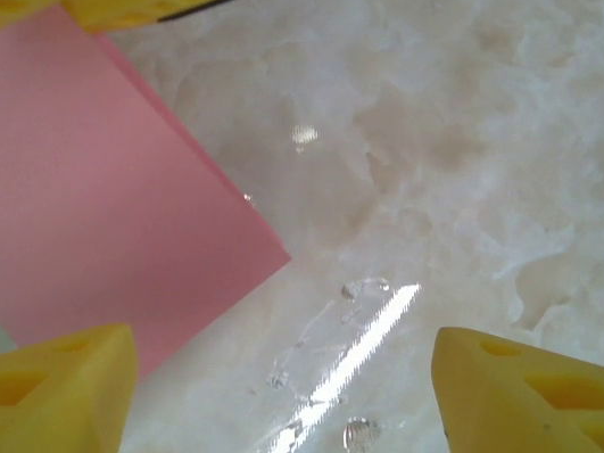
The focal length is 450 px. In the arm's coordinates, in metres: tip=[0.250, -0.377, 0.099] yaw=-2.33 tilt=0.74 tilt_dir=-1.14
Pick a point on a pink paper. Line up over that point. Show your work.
Pink paper: at (80, 213)
Going straight down, the gripper lands at: (214, 318)
Offset right in the image ≈ -0.049 m
Offset up in the image ≈ 0.035 m
Image right, in the arm's axes = (cos(yaw), sin(yaw)) = (cos(-2.33), sin(-2.33)) = (-0.688, -0.725)
Image up, in the arm's axes = (-sin(yaw), cos(yaw)) = (0.725, -0.688)
Move = offset right × image right + offset up × image up = -0.049 × (-0.688, -0.725) + 0.035 × (0.725, -0.688) = (0.059, 0.011) m
New position = tip + move = (0.250, -0.377) + (0.059, 0.011) = (0.309, -0.366) m
Distance to move = √(0.059² + 0.011²) = 0.060 m
Lined up already (within 0.02 m)? 0.060 ≥ 0.02, so no
